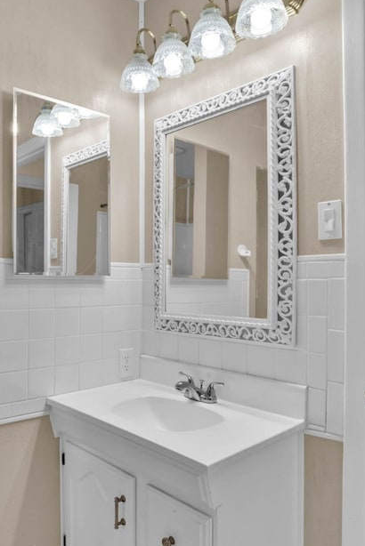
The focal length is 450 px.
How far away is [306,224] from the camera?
1.50 m

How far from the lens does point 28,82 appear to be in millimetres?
1689

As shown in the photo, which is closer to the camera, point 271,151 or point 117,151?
point 271,151

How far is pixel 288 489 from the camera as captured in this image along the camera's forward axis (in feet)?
4.79

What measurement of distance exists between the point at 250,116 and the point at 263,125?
73 millimetres

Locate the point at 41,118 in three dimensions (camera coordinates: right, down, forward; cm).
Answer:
(-54, -59, 169)

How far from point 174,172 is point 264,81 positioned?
20.1 inches

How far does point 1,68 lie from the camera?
161cm

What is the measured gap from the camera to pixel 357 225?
1389 mm

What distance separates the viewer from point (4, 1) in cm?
161

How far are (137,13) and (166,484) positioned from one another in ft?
6.44

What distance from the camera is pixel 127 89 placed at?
70.6 inches

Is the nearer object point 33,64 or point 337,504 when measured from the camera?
point 337,504

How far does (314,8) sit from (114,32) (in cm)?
89

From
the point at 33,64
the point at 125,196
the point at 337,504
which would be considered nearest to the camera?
the point at 337,504

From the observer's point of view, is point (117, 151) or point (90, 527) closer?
point (90, 527)

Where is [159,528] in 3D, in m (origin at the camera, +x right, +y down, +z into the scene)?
(-0.07, 0.77, 1.34)

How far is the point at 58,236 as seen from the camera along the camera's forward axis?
1.74 m

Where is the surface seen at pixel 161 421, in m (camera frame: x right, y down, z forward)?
(-0.08, 0.57, 1.74)

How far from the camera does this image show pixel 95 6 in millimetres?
1905

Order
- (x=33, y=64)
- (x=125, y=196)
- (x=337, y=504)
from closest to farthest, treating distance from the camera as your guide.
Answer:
(x=337, y=504), (x=33, y=64), (x=125, y=196)

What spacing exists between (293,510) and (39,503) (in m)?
0.94

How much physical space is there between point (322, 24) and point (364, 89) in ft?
0.89
